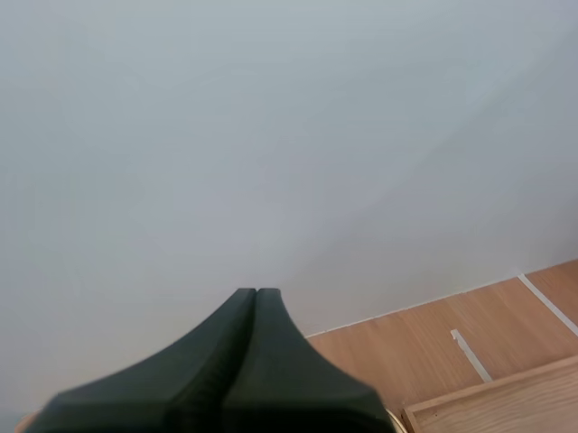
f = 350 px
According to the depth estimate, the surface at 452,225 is 48.2 centimetres from the camera.
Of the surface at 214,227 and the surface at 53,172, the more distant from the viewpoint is the surface at 214,227.
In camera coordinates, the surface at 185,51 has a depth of 27.7 centimetres.
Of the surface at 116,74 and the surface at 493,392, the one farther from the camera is the surface at 493,392.
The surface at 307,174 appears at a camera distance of 37.5 centimetres.
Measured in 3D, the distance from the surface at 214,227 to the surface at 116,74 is 17.7 centimetres.
